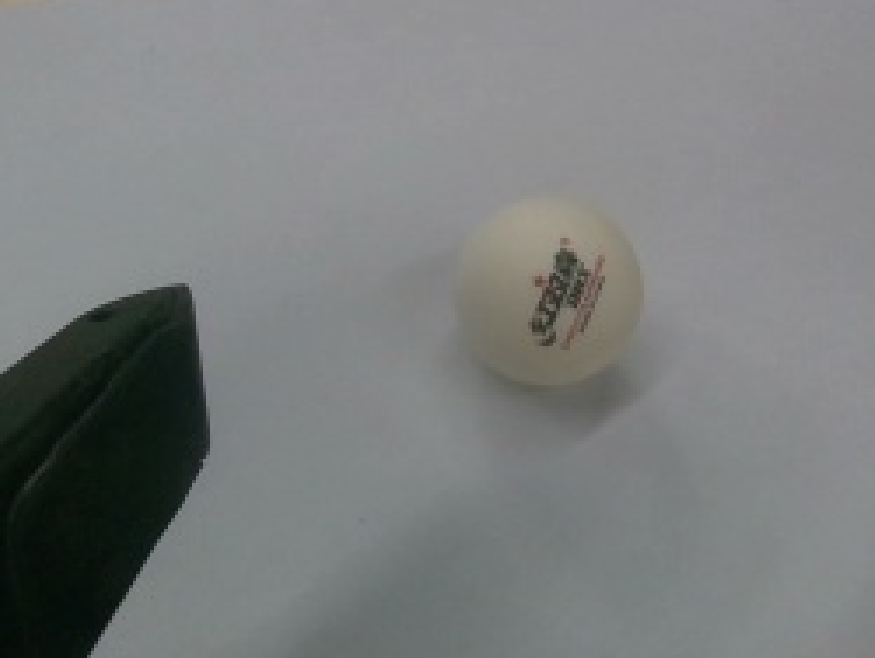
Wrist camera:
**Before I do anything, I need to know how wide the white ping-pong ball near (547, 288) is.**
That'd be about 1.5 in.

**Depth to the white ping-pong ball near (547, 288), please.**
The white ping-pong ball near (547, 288) sits about 5.6 in away.

